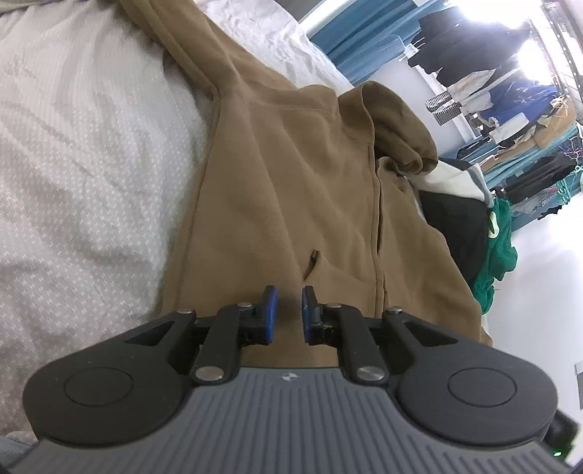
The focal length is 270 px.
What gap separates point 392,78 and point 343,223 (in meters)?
2.372

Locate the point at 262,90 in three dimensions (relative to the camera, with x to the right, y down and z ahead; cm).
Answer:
(-4.5, -19.2, 34.8)

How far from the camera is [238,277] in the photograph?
0.192 metres

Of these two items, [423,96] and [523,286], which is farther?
[423,96]

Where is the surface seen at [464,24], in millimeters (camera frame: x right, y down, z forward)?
(1030, -1238, 1061)

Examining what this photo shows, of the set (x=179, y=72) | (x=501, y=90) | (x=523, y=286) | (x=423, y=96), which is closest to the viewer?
(x=179, y=72)

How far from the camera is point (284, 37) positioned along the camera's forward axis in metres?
0.714

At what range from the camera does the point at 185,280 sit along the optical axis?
0.180m

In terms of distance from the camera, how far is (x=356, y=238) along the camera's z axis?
1.247 ft

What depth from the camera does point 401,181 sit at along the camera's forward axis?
2.180ft

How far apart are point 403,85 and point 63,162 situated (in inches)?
103.14

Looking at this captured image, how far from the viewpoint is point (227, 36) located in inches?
14.50

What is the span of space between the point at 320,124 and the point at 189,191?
245 millimetres

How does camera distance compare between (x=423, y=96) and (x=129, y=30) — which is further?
(x=423, y=96)

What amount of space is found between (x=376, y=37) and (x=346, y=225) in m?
2.177

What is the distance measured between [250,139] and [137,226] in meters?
0.131

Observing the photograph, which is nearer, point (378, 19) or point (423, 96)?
point (378, 19)

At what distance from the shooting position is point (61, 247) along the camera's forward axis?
13.0cm

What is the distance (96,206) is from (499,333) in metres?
2.346

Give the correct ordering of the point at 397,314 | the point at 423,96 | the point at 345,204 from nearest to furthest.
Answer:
the point at 397,314
the point at 345,204
the point at 423,96

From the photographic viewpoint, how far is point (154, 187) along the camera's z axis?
0.693ft

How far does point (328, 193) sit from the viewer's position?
0.391 m

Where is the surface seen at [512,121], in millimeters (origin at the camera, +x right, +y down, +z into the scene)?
(1314, -643, 1162)
